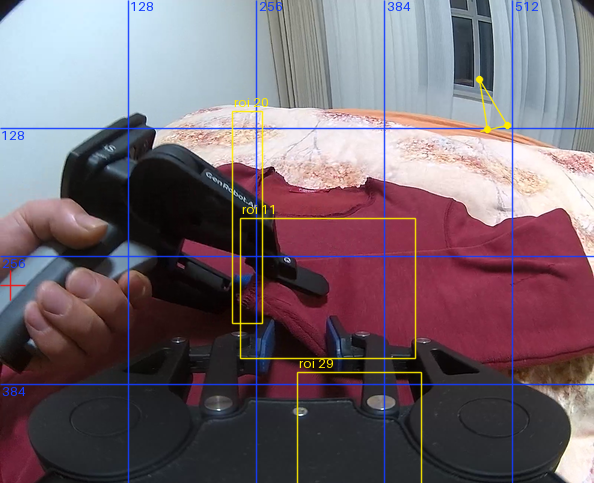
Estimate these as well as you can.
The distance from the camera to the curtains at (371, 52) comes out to 75.1 in.
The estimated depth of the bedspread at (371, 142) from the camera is 18.0 in.
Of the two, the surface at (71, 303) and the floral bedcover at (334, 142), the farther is the floral bedcover at (334, 142).
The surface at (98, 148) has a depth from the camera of 4.5 in.
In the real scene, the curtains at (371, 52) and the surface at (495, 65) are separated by 43.1 in, point to point.
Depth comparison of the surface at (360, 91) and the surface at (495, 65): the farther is the surface at (360, 91).
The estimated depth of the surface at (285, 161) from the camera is 16.9 in.
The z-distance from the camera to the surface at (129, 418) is 1.7 in.
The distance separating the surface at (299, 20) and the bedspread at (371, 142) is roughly 96.6 in.
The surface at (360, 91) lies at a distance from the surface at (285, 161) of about 89.7 in.
